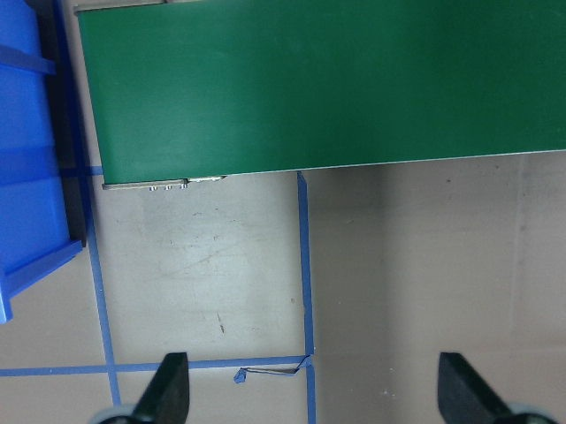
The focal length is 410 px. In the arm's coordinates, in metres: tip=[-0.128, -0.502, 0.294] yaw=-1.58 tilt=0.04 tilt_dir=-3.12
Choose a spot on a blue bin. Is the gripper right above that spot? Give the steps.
Blue bin: at (36, 245)
Going straight down, the gripper lands at: (298, 224)
Offset right in the image ≈ -0.254 m
Offset up in the image ≈ -0.003 m
Image right, in the arm's axes = (cos(yaw), sin(yaw)) = (cos(-1.58), sin(-1.58)) = (-0.009, -1.000)
Image up, in the arm's axes = (-sin(yaw), cos(yaw)) = (1.000, -0.009)
Move = offset right × image right + offset up × image up = -0.254 × (-0.009, -1.000) + (-0.003) × (1.000, -0.009) = (-0.001, 0.254) m
Target = tip + move = (-0.128, -0.502) + (-0.001, 0.254) = (-0.129, -0.248) m
Length of the move = √((-0.001)² + 0.254²) = 0.254 m
Lined up (within 0.02 m)? 0.254 ≥ 0.02, so no
